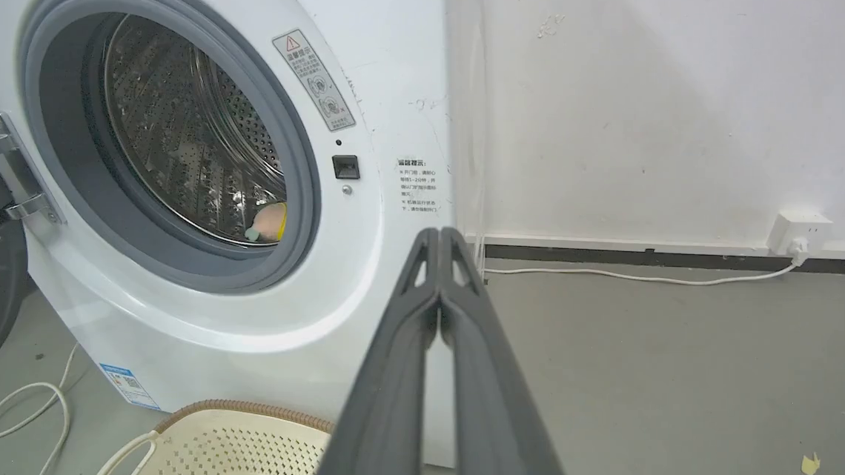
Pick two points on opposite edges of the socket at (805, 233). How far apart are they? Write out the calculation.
Real size ~ 12.5 cm
Endpoints: (770, 233), (830, 233)
Size in pixels = 830 - 770 = 60 px
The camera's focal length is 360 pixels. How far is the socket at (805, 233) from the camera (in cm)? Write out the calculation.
Depth = focal length * real size / size in pixels = 360 * 12.5 / 60 = 75.0 cm
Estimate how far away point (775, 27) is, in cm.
61.9
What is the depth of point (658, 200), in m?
0.797
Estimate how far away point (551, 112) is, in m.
0.760
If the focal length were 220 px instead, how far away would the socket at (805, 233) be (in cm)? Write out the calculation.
Depth = focal length * real size / size in pixels = 220 * 12.5 / 60 = 45.8 cm
